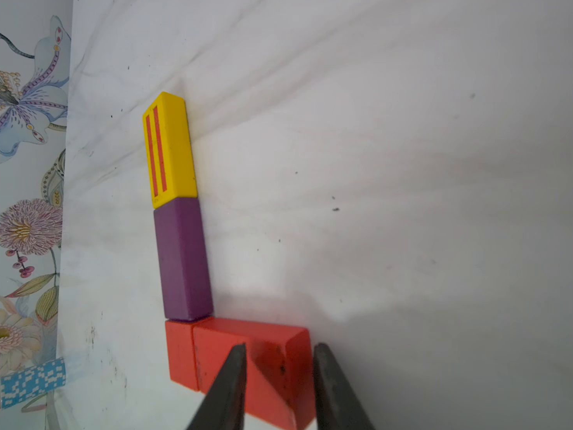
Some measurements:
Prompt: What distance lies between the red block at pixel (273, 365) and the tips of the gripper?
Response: ~0.4 centimeters

